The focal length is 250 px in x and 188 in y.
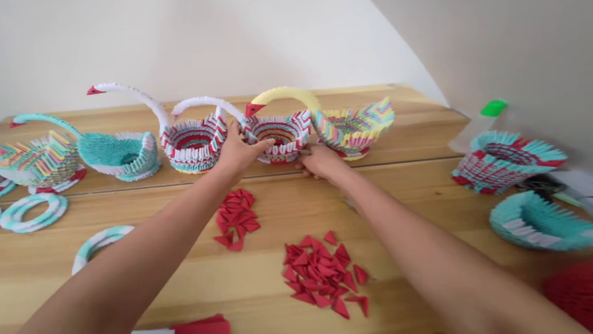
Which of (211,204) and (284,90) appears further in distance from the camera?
(284,90)

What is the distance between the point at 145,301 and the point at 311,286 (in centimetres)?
19.0

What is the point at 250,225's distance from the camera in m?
0.395

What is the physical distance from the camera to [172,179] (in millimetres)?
449

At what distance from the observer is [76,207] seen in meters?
0.378

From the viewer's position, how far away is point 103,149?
1.306ft

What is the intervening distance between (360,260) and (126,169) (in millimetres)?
393

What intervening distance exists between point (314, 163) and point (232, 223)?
17.6 centimetres

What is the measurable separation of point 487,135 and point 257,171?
14.68 inches

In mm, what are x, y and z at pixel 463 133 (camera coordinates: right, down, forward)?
(312, -92, 567)

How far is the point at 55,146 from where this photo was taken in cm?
34.1

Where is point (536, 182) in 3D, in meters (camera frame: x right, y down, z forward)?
(0.377, 0.024, 0.525)

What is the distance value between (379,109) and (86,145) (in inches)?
20.87

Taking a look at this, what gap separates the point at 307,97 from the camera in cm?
41.5

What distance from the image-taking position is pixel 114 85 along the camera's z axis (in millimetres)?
281

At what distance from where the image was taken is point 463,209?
0.495 m

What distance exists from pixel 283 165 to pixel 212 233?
21.0 centimetres

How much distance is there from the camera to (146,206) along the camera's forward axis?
0.413 metres

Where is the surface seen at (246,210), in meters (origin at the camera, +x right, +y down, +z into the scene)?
(-0.080, 0.089, 0.407)

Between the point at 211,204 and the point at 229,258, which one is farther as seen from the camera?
the point at 229,258
